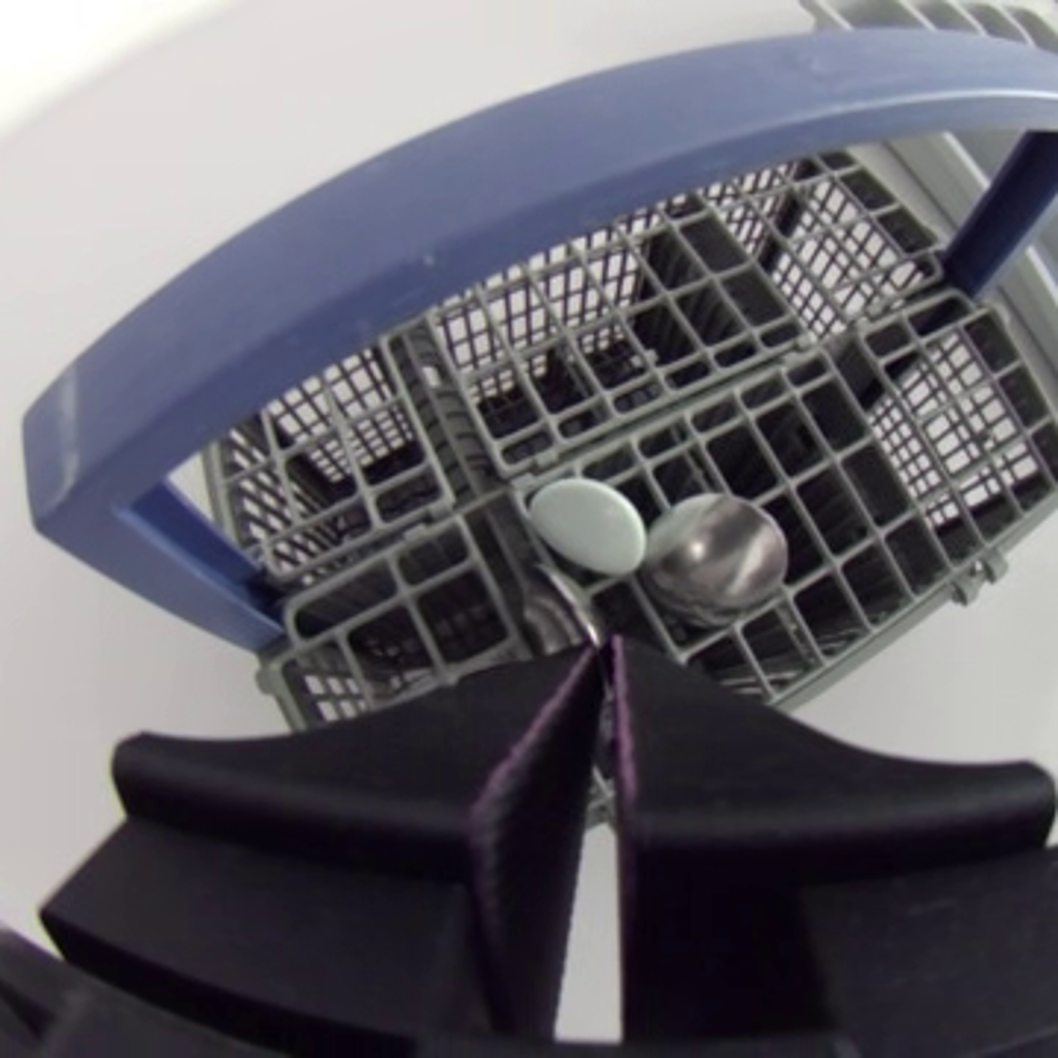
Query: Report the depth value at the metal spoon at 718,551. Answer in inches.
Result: 5.0
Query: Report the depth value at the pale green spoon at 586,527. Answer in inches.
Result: 4.9
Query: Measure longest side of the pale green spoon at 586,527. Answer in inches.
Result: 0.9
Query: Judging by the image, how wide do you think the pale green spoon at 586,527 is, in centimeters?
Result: 1.7
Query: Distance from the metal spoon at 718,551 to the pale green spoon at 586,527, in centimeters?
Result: 2.6
